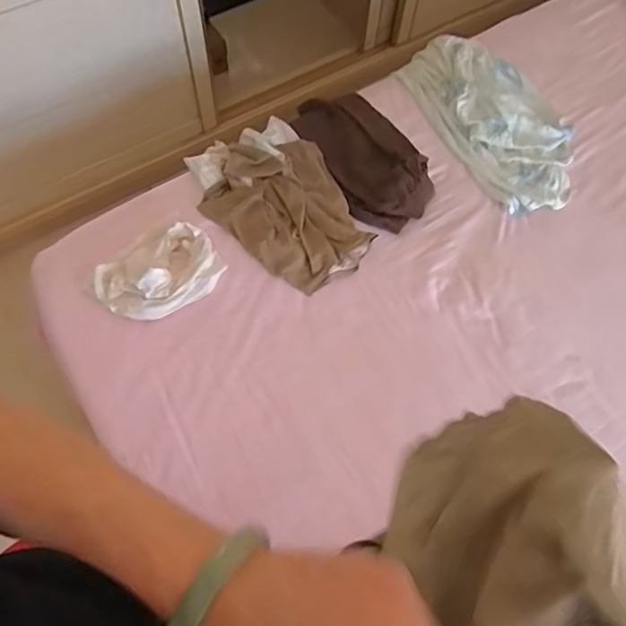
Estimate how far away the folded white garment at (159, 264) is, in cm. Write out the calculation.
Opposite edges: (101, 303), (211, 240)
Physical size ≈ 23.2 cm
Apparent size = sqrt((211 - 101)^2 + (303 - 240)^2) = 127 px
Focal length ≈ 550 px
Depth = focal length * physical size / apparent size = 550 * 23.2 / 127 = 100.5 cm
